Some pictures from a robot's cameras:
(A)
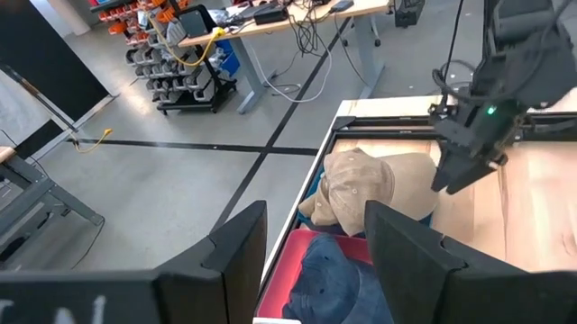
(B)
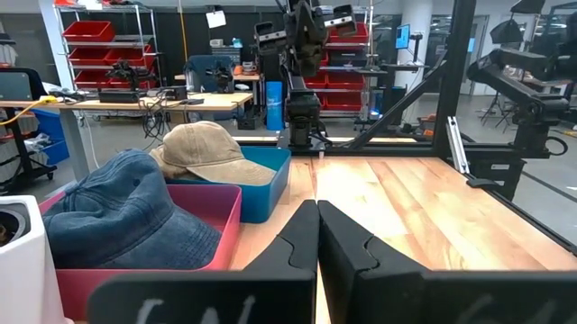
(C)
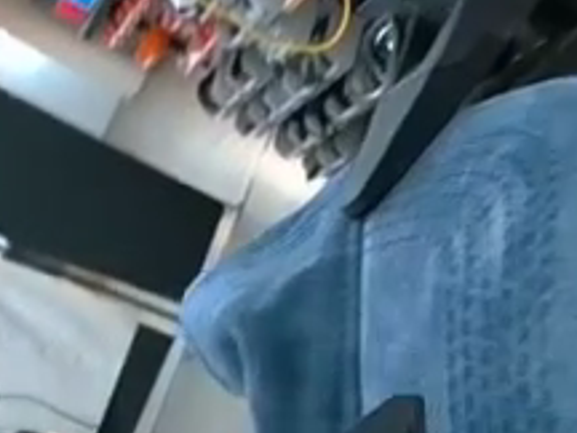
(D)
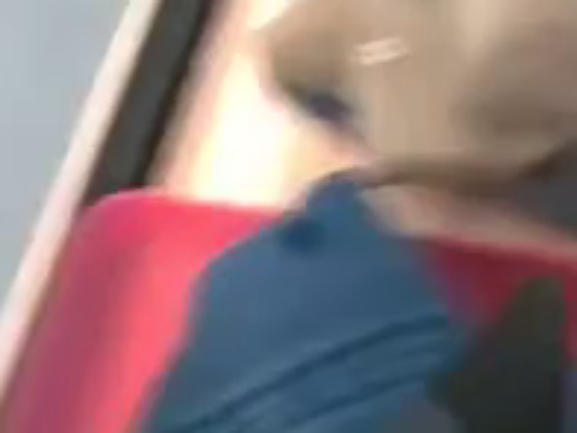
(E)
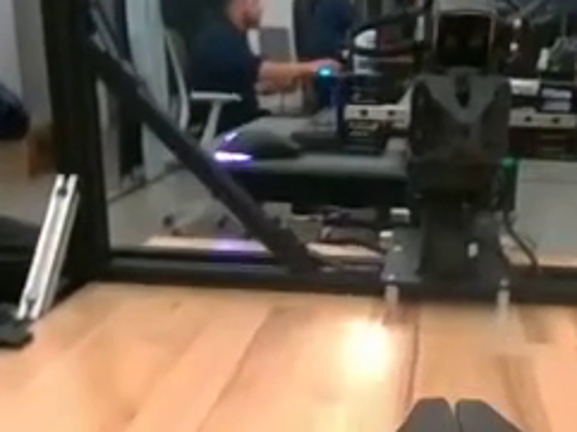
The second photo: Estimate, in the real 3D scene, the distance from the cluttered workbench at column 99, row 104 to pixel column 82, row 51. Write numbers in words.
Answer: three hundred seventy-six centimetres
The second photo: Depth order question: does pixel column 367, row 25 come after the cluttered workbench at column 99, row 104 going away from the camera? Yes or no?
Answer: yes
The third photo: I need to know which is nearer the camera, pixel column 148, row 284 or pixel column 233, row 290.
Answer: pixel column 233, row 290
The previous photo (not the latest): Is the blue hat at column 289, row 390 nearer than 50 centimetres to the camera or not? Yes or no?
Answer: yes
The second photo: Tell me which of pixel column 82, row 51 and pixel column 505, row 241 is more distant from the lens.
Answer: pixel column 82, row 51
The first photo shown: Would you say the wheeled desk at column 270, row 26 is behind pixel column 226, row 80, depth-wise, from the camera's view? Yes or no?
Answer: no
